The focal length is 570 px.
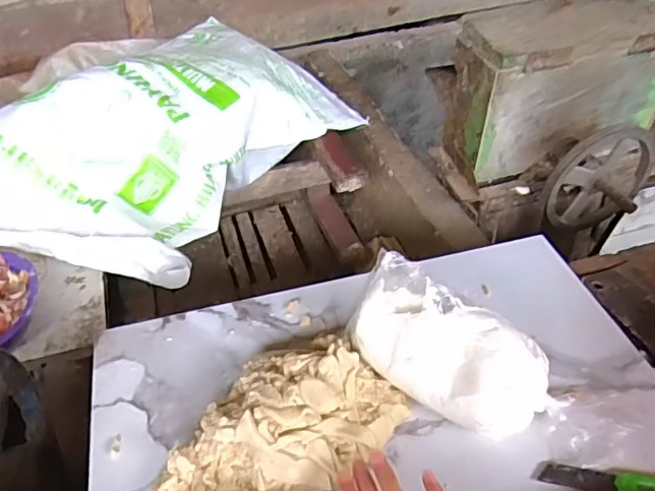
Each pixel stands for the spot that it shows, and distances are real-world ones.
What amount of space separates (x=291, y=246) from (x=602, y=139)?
2.024 feet

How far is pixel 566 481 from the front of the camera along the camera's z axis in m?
0.446

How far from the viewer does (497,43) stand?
2.832 ft

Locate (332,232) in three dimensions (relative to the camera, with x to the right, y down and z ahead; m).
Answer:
(0.008, -0.027, 1.150)

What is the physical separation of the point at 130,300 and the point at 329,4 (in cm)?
96.1

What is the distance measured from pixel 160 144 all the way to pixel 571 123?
0.687 m

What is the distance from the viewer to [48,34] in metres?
1.284

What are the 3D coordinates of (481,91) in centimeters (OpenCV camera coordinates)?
(24.1, -24.2, 90.2)

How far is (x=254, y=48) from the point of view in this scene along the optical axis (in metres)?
1.076

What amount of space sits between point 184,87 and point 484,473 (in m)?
0.764

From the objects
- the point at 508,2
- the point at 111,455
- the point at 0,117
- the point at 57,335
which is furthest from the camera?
the point at 508,2

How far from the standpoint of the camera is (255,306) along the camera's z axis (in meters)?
0.587

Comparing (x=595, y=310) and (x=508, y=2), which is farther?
(x=508, y=2)

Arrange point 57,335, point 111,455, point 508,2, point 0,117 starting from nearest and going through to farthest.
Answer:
point 111,455 < point 57,335 < point 0,117 < point 508,2

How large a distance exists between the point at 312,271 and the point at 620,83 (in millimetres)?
644

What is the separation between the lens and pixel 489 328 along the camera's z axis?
0.466 m

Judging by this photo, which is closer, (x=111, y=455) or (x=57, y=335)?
(x=111, y=455)

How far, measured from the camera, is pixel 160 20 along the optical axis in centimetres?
137.1

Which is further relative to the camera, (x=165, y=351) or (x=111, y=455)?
(x=165, y=351)

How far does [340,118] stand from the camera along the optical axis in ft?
3.618

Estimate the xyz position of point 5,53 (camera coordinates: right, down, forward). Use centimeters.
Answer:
(-73.0, -43.6, 126.4)

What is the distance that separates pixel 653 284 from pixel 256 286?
72.0 centimetres

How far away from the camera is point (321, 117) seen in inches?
42.22
